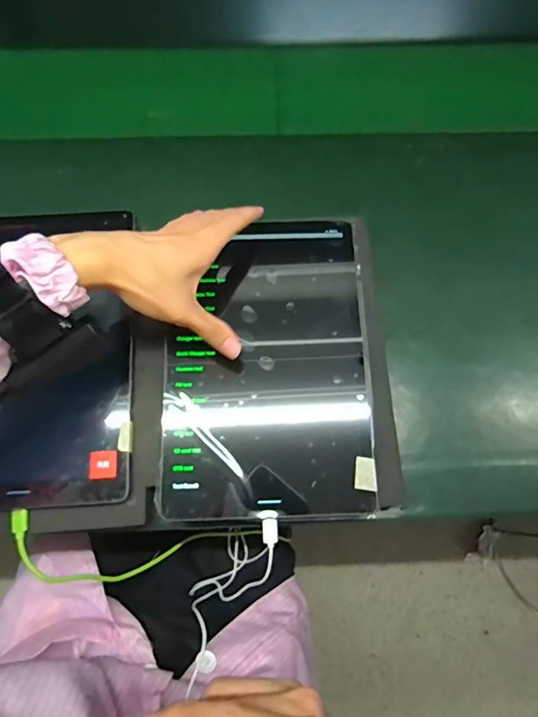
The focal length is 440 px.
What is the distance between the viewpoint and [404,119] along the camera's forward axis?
515 mm

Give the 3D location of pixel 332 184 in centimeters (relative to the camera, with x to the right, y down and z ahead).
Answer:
(6.4, -17.6, 44.5)

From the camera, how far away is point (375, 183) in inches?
17.40

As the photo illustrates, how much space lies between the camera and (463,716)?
3.052ft

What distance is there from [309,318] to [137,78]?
0.34 metres

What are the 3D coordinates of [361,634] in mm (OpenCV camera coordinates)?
(204, 612, 975)

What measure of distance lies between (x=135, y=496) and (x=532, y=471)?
335mm

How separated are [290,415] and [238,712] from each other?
7.66 inches

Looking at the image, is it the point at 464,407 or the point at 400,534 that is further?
the point at 400,534

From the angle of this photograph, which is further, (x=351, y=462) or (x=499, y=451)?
(x=499, y=451)

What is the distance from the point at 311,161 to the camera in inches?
17.72

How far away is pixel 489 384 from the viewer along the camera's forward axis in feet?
1.32

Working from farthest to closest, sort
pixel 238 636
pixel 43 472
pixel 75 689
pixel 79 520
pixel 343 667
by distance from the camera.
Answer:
1. pixel 343 667
2. pixel 238 636
3. pixel 43 472
4. pixel 79 520
5. pixel 75 689

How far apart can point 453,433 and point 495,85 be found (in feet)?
1.33

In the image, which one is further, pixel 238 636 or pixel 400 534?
pixel 400 534

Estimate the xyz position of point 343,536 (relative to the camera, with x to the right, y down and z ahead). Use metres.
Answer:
(0.168, 0.401, 0.992)

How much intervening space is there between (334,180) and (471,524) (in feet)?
2.93

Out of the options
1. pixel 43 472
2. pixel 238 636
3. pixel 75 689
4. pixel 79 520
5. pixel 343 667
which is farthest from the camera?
pixel 343 667

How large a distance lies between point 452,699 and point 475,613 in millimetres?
177

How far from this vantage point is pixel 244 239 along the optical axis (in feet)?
1.28

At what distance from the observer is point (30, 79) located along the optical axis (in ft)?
1.79

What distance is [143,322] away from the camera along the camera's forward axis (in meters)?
0.38

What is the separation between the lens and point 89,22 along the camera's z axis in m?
0.68
